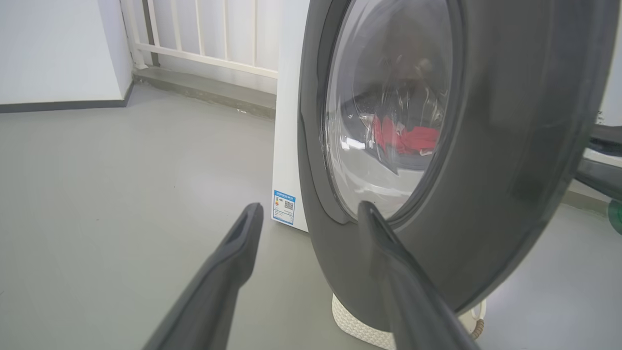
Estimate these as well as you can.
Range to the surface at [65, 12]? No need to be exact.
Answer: 117 cm.
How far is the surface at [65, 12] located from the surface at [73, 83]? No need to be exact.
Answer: 36 cm.
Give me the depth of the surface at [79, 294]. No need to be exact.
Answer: 52 cm.
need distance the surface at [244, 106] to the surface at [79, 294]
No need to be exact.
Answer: 122 cm.
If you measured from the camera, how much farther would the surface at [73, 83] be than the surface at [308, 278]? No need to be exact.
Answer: 70 cm.
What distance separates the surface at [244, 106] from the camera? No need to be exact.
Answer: 152 cm.
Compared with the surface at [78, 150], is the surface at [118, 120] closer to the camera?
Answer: No.
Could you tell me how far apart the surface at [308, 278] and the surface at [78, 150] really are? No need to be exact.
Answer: 115 cm.
